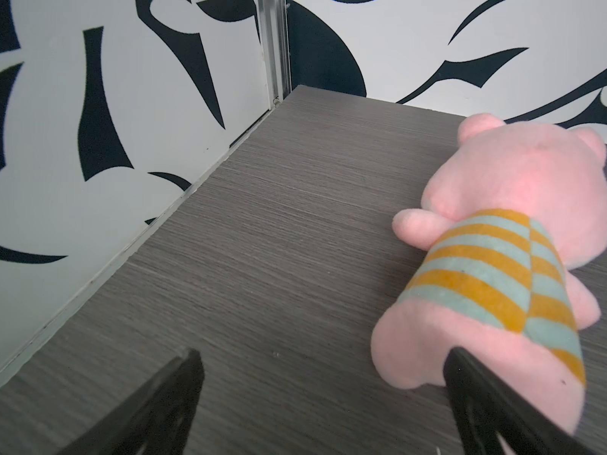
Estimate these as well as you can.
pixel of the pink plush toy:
519,236
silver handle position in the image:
not in this picture
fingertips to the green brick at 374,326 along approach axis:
green brick not visible
